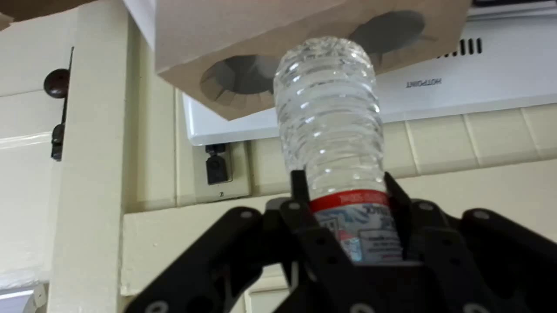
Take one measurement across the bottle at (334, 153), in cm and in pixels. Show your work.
True span ≈ 5.0 cm
Endpoints: (285, 161), (383, 146)
Apparent span = √((383 - 285)² + (161 - 146)²) = 99 px
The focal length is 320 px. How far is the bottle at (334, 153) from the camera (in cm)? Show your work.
Distance = focal length × true span / apparent span = 320 × 5.0 / 99 = 16.2 cm
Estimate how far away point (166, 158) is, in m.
0.46
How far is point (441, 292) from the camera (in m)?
0.08
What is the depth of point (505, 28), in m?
0.41
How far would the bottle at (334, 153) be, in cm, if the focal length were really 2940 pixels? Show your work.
Distance = focal length × true span / apparent span = 2940 × 5.0 / 99 = 148.5 cm
